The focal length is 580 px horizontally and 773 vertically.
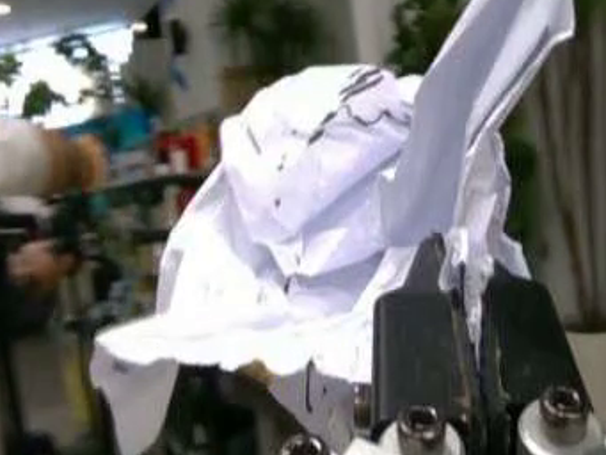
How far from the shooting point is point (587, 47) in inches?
93.64

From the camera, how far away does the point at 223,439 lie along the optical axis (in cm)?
248.7

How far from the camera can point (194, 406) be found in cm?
255.5

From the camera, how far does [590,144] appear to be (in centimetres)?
242.7
